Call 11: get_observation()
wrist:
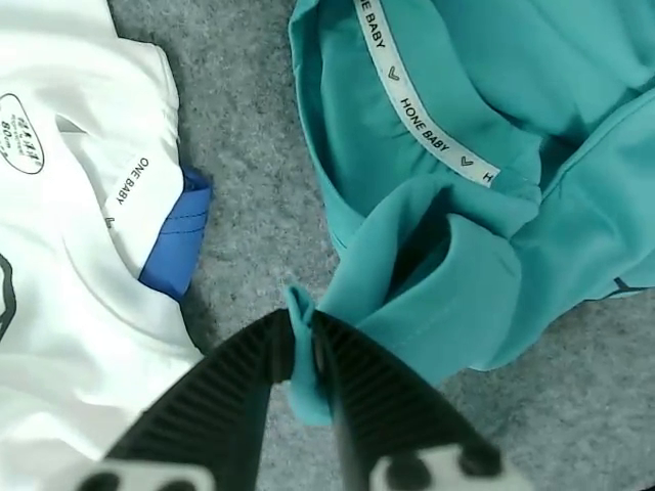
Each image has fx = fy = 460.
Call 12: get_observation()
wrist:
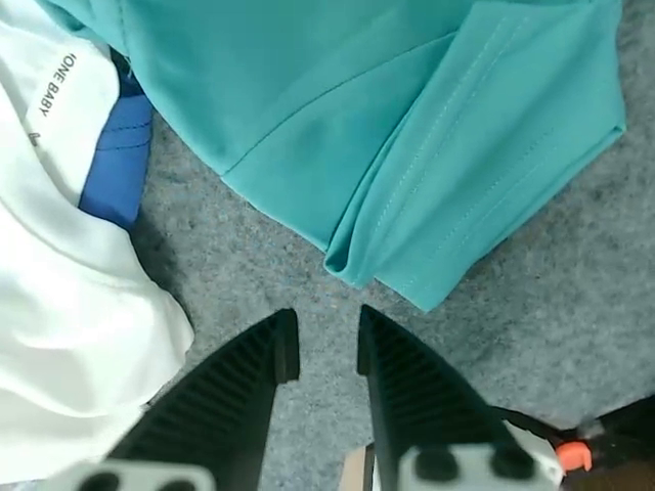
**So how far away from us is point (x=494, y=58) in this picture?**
~165 millimeters

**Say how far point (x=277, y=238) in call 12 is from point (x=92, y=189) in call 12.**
~73 millimeters

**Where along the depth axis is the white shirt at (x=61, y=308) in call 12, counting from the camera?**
~168 millimeters

